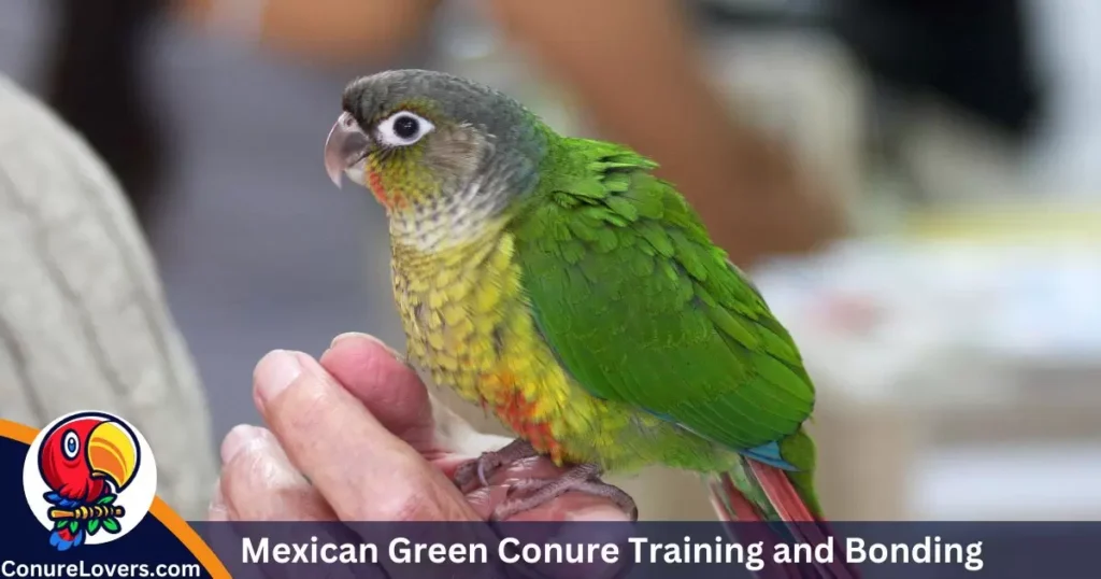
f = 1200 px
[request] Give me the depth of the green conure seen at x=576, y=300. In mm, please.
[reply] Roughly 246 millimetres.
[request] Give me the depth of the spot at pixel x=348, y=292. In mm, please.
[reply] Roughly 346 millimetres.
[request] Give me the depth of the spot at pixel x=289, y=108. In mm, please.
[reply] Roughly 351 millimetres.
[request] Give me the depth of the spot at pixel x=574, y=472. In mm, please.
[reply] Roughly 265 millimetres.
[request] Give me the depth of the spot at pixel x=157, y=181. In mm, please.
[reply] Roughly 328 millimetres.
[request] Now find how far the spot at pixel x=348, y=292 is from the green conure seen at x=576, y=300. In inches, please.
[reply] Best guess: 4.7 inches.
